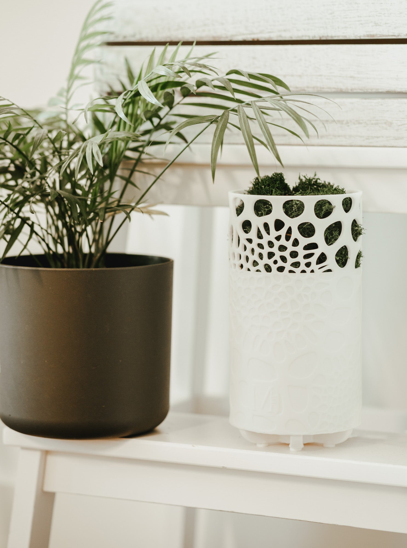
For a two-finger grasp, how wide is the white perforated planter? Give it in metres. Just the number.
0.115

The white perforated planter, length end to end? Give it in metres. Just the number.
0.225

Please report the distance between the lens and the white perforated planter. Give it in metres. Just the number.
0.718

